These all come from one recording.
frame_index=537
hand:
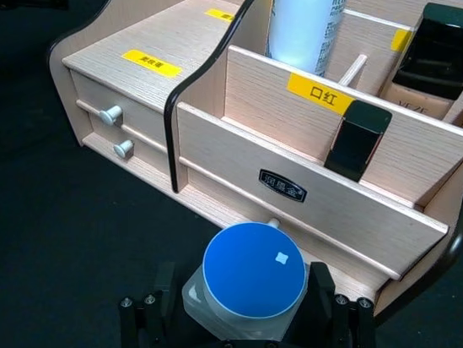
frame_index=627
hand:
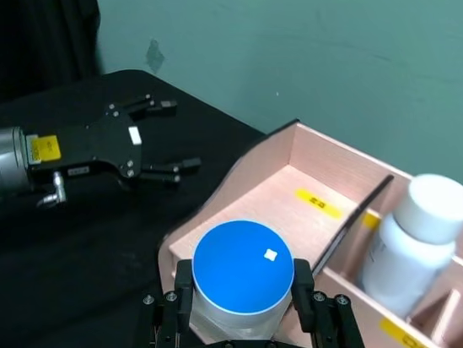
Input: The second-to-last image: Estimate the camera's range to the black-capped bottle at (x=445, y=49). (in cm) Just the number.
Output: 17.7
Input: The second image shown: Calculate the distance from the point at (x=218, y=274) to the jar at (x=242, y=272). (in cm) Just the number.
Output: 1.1
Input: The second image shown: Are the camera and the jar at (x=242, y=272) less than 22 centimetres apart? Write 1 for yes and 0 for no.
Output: 1
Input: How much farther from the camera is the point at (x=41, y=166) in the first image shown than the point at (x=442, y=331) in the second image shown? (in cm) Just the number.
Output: 6.2
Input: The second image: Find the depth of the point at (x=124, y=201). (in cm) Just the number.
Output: 43.7
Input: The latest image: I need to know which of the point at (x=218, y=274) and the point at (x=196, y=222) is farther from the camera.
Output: point at (x=196, y=222)
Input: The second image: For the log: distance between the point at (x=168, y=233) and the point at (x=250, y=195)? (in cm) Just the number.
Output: 9.8
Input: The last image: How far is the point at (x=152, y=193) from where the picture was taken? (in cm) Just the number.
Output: 45.2
